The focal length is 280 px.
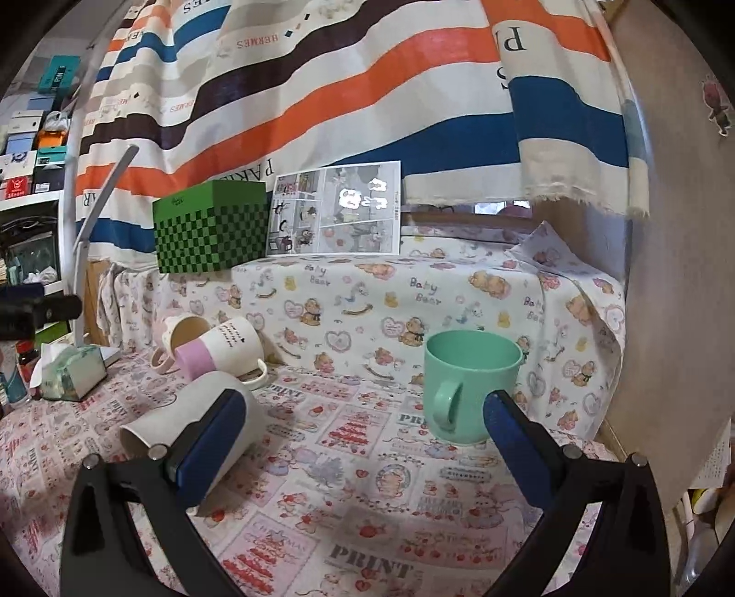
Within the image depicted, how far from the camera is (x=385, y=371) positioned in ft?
1.161

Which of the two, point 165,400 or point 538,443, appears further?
point 165,400

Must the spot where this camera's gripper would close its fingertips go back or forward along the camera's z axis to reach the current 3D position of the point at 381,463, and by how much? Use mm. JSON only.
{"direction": "forward", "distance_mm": 89}

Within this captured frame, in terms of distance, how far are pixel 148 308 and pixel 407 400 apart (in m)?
0.557

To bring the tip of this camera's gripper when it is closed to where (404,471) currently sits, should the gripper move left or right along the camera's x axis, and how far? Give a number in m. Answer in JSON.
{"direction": "right", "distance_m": 0.032}

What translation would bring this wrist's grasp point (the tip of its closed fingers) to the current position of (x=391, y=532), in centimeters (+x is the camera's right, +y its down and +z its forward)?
(1.6, 11.7, 1.9)

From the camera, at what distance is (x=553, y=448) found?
64 millimetres

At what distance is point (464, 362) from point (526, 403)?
0.108m

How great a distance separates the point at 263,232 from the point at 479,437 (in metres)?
0.436

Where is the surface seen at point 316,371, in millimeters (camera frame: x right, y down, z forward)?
(-68, 86, 383)

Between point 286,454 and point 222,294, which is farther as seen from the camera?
point 222,294

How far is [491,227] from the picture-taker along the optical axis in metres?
0.388

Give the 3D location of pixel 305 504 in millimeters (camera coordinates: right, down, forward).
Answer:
(-46, 147, 173)

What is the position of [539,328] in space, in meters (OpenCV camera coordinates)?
(0.195, 0.022, 0.275)

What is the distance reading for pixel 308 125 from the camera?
404mm

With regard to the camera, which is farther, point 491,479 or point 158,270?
point 158,270

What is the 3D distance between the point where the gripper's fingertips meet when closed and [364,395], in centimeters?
20.7

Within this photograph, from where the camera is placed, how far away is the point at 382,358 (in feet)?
1.146

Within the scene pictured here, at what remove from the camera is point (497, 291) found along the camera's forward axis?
0.924 ft

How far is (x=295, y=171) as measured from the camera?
0.449m

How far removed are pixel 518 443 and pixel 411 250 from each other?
35.3cm

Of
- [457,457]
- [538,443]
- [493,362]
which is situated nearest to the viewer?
[538,443]

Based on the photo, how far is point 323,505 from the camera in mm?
173

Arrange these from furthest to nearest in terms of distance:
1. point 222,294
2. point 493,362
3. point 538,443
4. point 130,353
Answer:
point 130,353 > point 222,294 > point 493,362 > point 538,443

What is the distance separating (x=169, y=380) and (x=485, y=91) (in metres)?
0.568

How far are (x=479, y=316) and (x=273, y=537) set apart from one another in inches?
11.29

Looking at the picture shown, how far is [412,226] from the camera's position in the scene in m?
0.408
